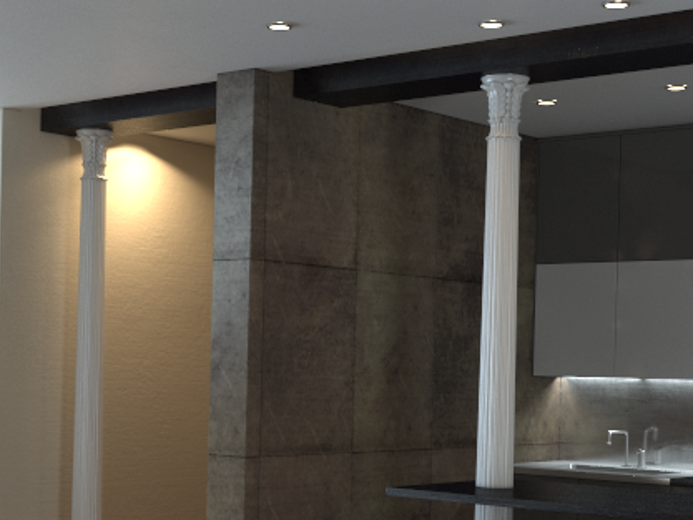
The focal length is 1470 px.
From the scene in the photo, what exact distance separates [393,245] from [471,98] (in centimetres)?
92

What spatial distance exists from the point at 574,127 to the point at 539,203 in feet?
2.05

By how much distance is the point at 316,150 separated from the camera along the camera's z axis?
792 centimetres

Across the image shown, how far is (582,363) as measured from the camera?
9299 mm

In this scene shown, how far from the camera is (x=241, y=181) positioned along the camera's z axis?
24.8 feet

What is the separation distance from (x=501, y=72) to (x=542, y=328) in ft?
9.29

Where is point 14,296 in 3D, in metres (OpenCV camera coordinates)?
(-2.01, 0.22, 8.85)

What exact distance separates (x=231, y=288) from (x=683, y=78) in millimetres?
2528

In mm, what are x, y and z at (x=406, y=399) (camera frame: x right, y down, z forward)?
(344, 805, 8478)

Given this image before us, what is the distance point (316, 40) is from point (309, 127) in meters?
1.01

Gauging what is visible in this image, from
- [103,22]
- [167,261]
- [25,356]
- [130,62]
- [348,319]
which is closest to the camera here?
[103,22]

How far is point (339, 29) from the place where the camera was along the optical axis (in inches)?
263

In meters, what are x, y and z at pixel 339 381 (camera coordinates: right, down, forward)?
(-0.04, 0.66, 8.01)

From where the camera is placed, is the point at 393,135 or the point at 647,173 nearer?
the point at 393,135

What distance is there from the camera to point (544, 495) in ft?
21.6

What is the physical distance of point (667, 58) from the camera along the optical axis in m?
6.70

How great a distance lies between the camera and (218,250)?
763 cm

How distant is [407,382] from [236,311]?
1408 millimetres

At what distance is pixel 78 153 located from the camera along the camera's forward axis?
9.29 metres

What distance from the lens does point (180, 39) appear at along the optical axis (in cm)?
693

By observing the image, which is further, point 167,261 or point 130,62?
point 167,261

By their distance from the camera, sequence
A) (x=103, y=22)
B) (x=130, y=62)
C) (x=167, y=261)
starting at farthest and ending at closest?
(x=167, y=261) → (x=130, y=62) → (x=103, y=22)

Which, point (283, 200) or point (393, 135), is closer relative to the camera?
point (283, 200)
